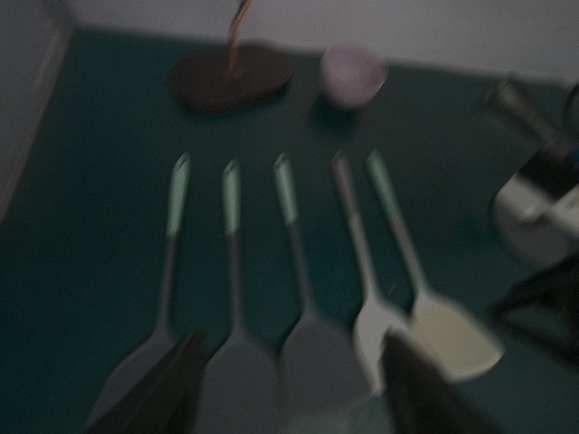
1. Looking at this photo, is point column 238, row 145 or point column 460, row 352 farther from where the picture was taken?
point column 238, row 145
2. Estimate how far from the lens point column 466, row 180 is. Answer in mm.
433 millimeters
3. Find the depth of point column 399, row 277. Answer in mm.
349 millimeters
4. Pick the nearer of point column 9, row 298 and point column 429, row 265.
point column 9, row 298
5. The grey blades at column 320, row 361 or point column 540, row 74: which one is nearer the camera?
the grey blades at column 320, row 361
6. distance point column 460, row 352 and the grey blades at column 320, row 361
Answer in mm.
181 millimeters
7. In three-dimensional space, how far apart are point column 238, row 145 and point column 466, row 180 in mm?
408 millimeters
